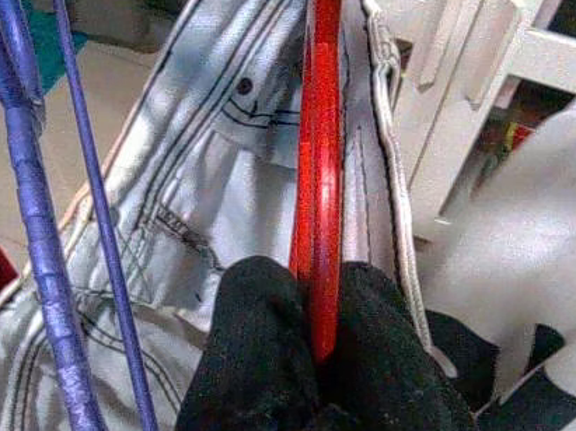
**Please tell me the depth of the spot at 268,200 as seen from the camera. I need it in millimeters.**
243

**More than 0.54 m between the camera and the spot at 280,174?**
no

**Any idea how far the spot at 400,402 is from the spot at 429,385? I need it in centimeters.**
0.5

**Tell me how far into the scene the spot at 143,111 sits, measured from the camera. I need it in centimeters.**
21.5

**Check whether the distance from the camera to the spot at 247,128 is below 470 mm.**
yes

